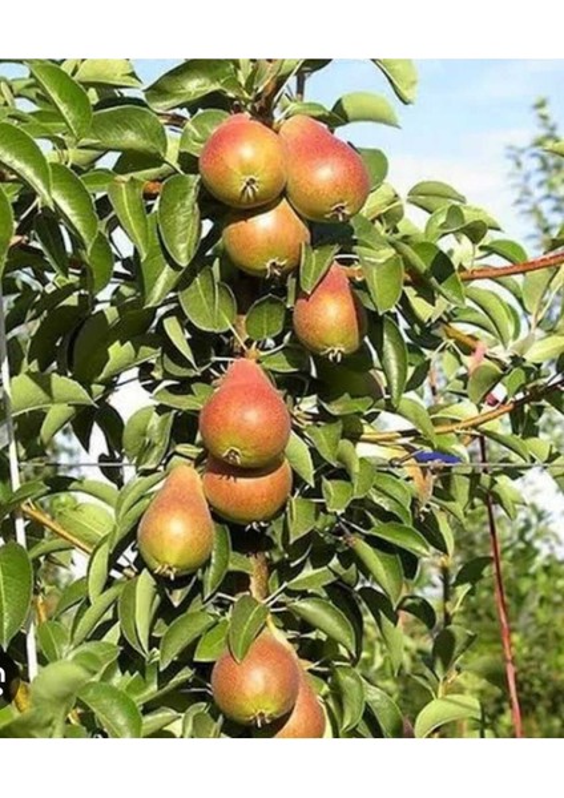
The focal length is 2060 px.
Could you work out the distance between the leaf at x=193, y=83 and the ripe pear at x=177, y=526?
0.4 m
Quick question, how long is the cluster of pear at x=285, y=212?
0.2 m
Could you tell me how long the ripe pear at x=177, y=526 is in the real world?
0.1 m
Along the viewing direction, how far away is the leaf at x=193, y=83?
1.7 m
